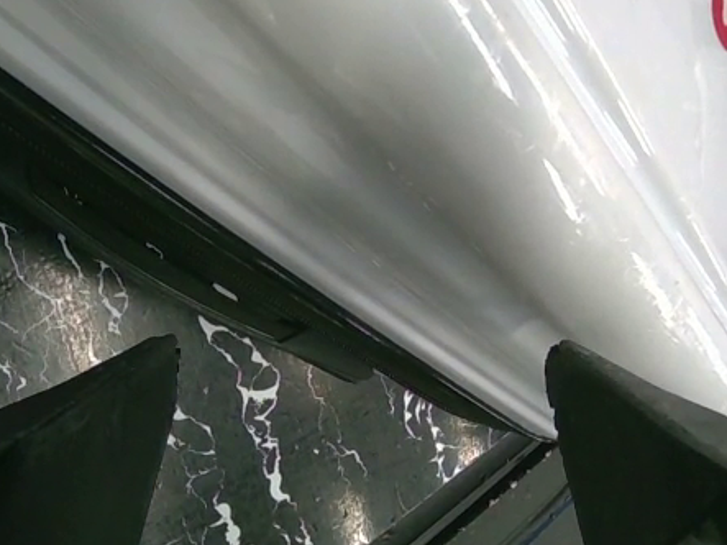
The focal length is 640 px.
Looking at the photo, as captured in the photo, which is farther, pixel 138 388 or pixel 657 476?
pixel 138 388

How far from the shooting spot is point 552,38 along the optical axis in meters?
0.104

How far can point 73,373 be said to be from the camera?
0.283 meters

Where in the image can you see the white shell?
[416,69]

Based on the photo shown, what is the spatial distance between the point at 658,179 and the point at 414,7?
0.070m

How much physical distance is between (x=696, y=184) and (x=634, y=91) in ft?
0.119

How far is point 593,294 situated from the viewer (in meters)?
0.139

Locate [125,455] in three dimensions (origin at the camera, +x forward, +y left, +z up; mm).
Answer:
(118, 44, -34)

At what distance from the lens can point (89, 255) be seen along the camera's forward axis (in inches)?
11.15

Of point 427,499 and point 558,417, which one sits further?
point 427,499

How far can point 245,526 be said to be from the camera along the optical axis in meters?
0.349

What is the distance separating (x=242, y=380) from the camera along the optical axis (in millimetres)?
340

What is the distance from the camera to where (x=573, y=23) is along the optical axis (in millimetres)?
106

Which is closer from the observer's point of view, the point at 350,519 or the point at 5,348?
the point at 5,348

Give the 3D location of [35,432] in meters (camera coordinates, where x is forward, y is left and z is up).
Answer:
(0.089, 0.046, -0.022)

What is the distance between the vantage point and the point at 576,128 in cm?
11.4

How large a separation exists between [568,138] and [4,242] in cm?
23.6

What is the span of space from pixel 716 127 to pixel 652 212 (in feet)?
0.116
